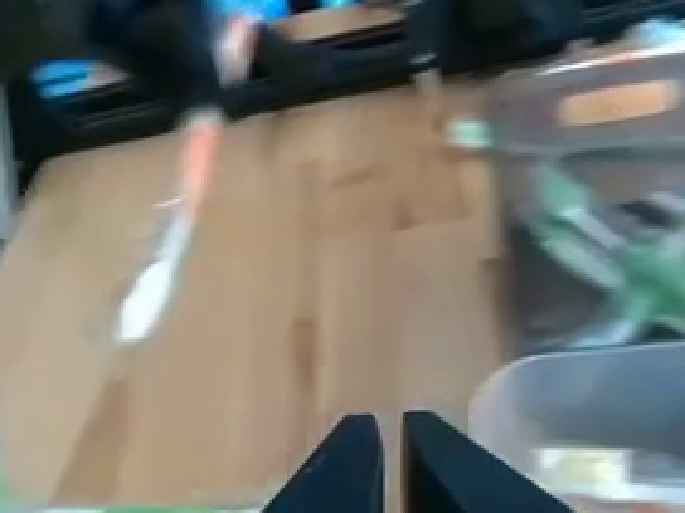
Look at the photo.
Q1. Find the difference in distance from the camera, the surface at <288, 192> versus the surface at <585, 162>. Report lengths in cm. Round it. Use a full sentence.
A1. The distance from the camera to the surface at <288, 192> minus the distance to the surface at <585, 162> comes out to 9 cm.

Q2. Find the difference in distance from the camera, the surface at <11, 408> versus the surface at <530, 426>. Report lengths in cm. Round it. Use a full sentence.
A2. The distance from the camera to the surface at <11, 408> minus the distance to the surface at <530, 426> comes out to 15 cm.

Q3. Find the difference in distance from the camera, the surface at <318, 179> versus the surface at <182, 3>. Report lengths in cm. Round it. Use a full sentence.
A3. The distance from the camera to the surface at <318, 179> minus the distance to the surface at <182, 3> comes out to 22 cm.

Q4. Taking depth into account, what's the distance between the surface at <268, 132> and the surface at <318, 179> in cm? Round it. Use a full sentence.
A4. A string stretched from the surface at <268, 132> to the surface at <318, 179> would measure 9 cm.

Q5. Work out how far the surface at <182, 3> is from the surface at <585, 162>. Report lengths in cm. Round it. Use a full sentence.
A5. The vector from the surface at <182, 3> to the surface at <585, 162> has a length of 23 cm.

Q6. Say how far the surface at <11, 408> is from the surface at <530, 426>. Report lengths in cm. Round it. Use a full sentence.
A6. The estimated distance from the surface at <530, 426> to the surface at <11, 408> is 28 cm.

Q7. At what distance from the camera does the surface at <268, 132> appear in cm? Round it. Use a full sentence.
A7. Seen from the camera, the surface at <268, 132> lies at a depth of 60 cm.

